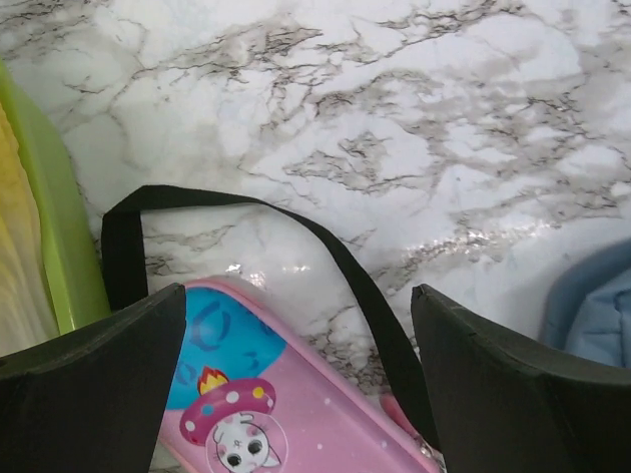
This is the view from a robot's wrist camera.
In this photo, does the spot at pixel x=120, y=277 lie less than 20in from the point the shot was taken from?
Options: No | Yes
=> Yes
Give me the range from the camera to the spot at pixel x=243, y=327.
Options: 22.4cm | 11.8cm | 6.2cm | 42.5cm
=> 22.4cm
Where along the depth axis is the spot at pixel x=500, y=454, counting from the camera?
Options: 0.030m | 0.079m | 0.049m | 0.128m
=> 0.079m
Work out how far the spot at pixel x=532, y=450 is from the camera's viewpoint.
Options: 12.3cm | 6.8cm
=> 6.8cm
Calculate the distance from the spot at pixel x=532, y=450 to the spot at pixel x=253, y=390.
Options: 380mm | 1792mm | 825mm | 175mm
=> 175mm
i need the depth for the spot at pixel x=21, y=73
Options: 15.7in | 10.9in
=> 10.9in
